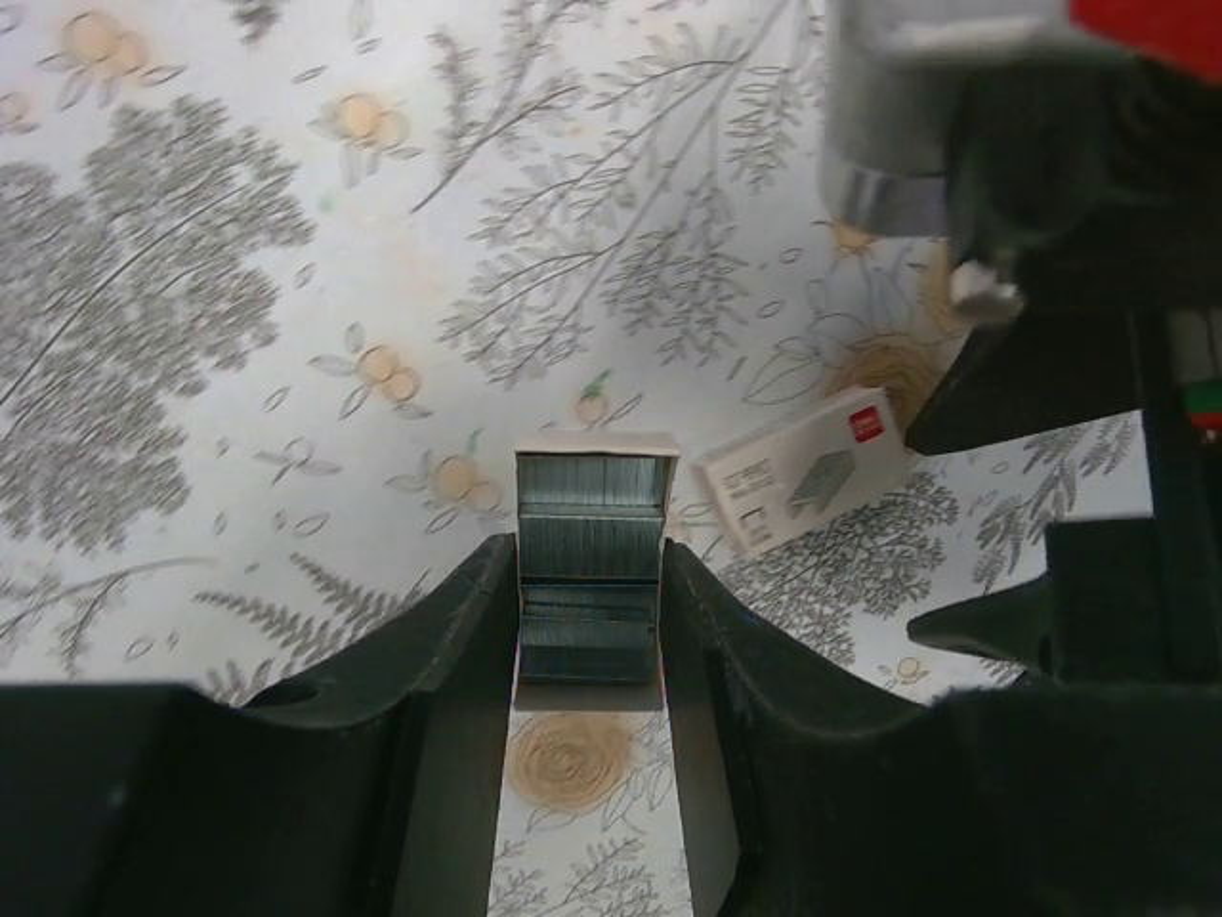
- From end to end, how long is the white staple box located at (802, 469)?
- approximately 2.3 inches
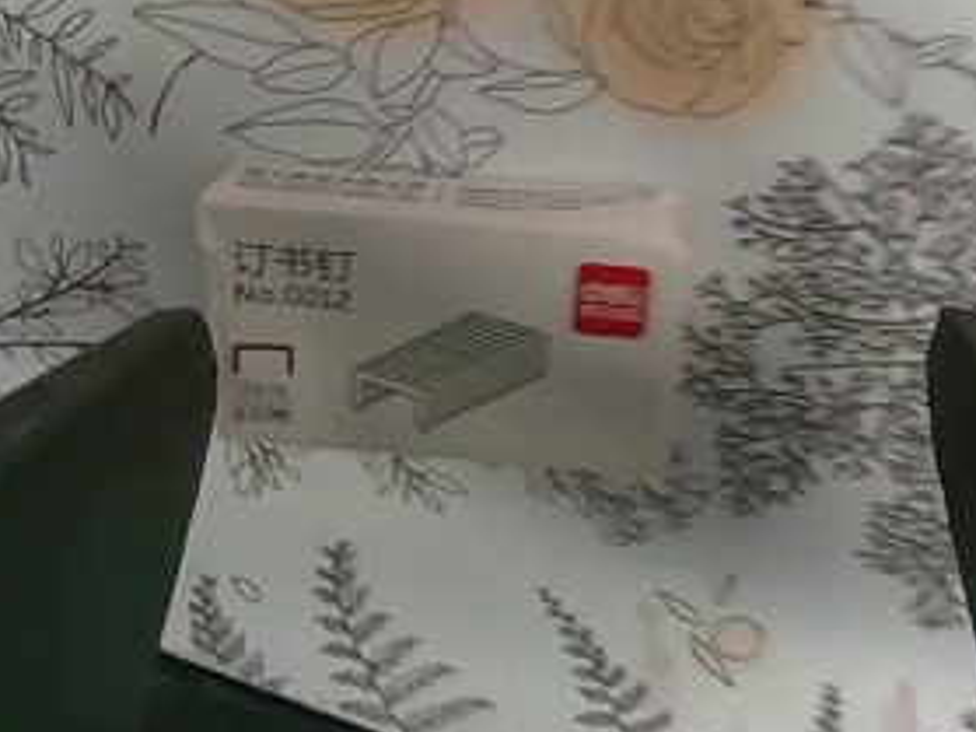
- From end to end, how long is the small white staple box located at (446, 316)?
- approximately 2.1 inches
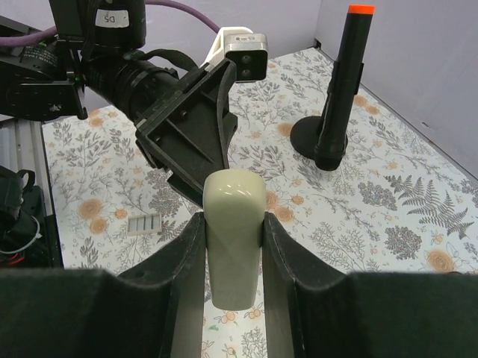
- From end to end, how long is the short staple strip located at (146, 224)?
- approximately 2.2 inches
